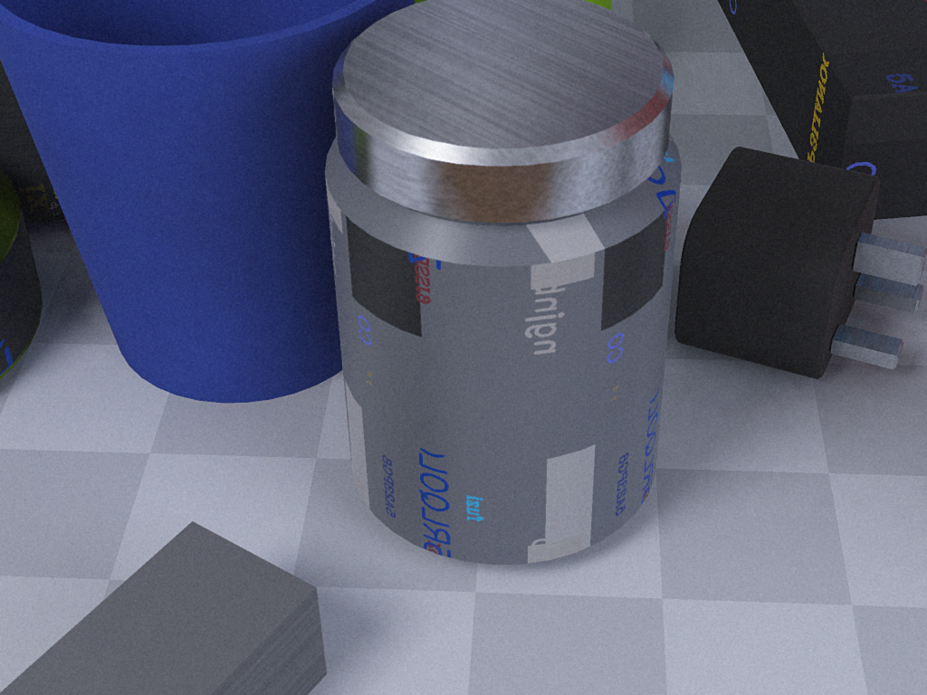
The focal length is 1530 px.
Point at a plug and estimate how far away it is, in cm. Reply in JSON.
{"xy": [791, 266], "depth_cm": 32.9}
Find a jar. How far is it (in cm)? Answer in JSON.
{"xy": [503, 271], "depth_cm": 25.4}
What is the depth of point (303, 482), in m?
0.33
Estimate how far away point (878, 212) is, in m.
0.40
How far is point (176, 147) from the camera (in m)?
0.29
